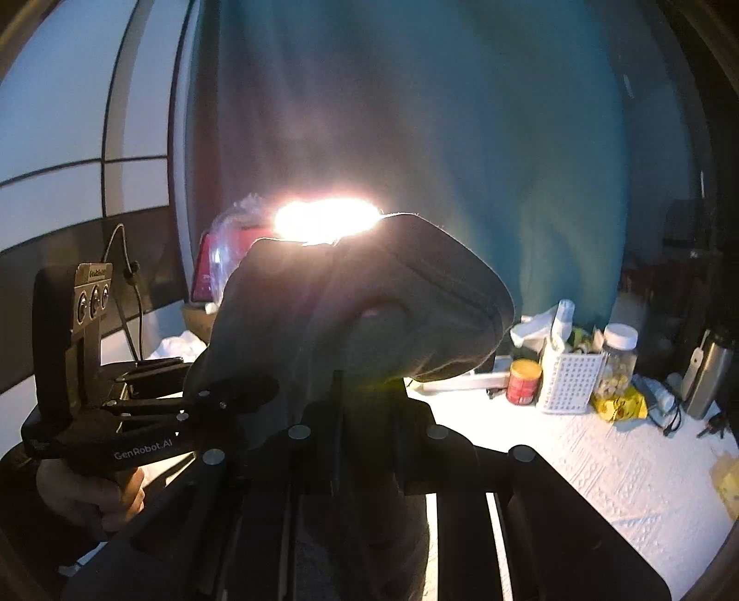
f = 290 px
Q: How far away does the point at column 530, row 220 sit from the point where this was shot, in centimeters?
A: about 37.5 centimeters
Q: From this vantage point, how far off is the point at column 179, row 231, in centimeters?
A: about 58.8 centimeters
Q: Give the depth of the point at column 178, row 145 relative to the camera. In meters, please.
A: about 0.511 meters
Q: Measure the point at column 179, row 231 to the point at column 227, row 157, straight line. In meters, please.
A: about 0.223 meters
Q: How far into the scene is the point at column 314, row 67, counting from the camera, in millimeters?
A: about 414 millimeters
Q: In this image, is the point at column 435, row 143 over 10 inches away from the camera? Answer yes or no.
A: yes
